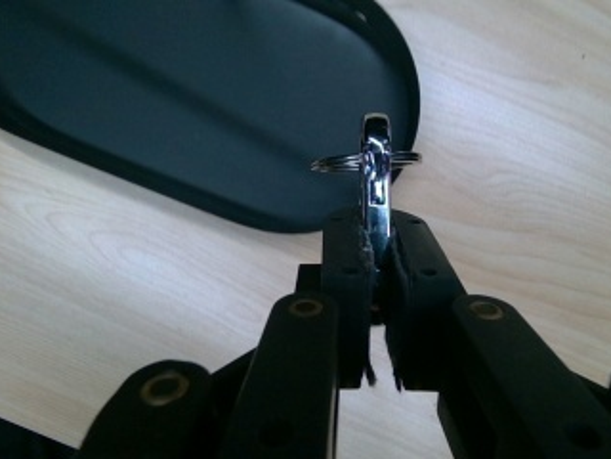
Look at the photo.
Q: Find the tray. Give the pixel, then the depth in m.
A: (x=170, y=94), 0.274m
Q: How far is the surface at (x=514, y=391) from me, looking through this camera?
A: about 0.052m
